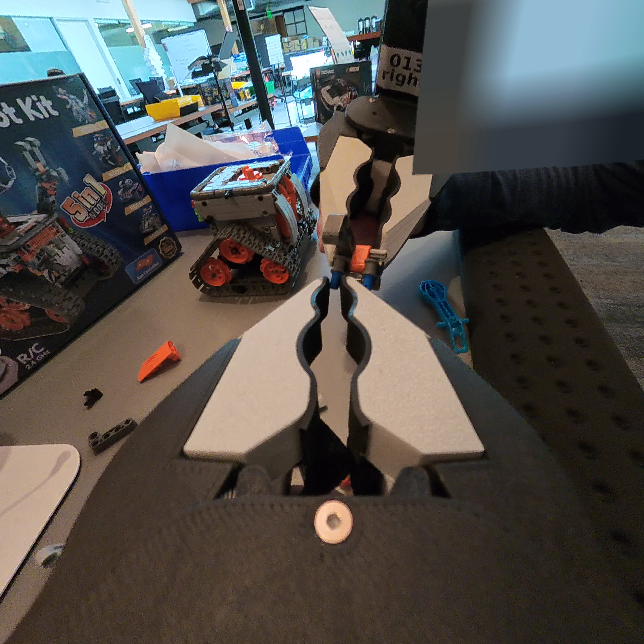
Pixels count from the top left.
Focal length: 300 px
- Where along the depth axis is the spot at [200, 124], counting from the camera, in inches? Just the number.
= 96.6
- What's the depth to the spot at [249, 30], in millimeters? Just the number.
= 1179
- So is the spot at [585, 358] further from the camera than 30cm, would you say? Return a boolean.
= false
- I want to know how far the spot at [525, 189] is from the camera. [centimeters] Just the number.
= 30.5
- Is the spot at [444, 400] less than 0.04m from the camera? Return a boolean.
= false
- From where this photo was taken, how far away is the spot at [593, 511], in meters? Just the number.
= 0.146
